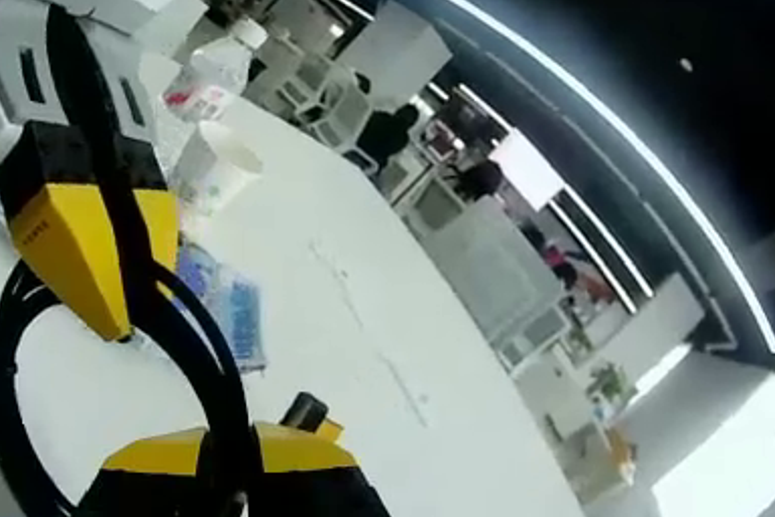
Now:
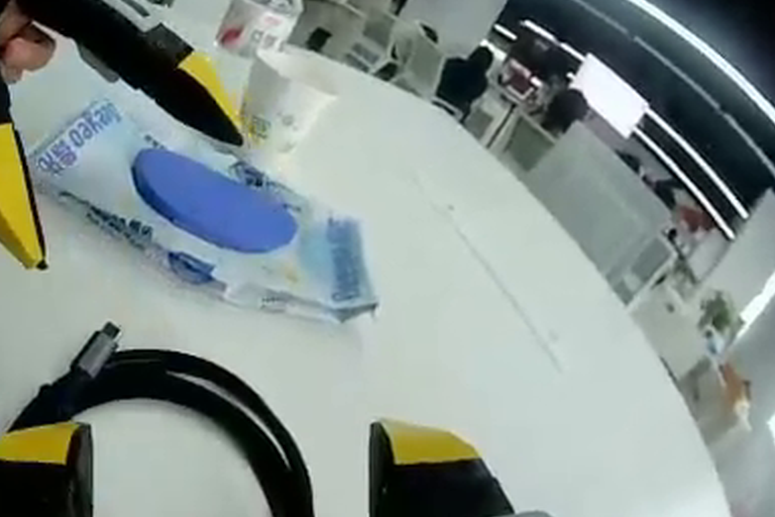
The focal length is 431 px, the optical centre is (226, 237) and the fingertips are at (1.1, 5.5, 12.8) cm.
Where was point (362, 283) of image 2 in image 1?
[255, 345]
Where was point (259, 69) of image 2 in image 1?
[196, 139]
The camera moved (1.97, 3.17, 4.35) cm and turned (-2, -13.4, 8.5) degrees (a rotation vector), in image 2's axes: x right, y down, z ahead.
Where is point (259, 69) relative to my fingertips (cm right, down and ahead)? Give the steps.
Match in image 1: (196, 139)
Lens distortion: too large to triangulate
Depth ≈ 29.8 cm
Right of the camera ≈ 2.4 cm
Down from the camera ≈ -12.3 cm
From the fingertips = (right, down, depth) - fingertips = (2.4, -12.3, 29.8) - (1.1, 5.5, 12.8) = (1.3, -17.8, 17.0) cm
Would the fingertips close on that exact spot? no
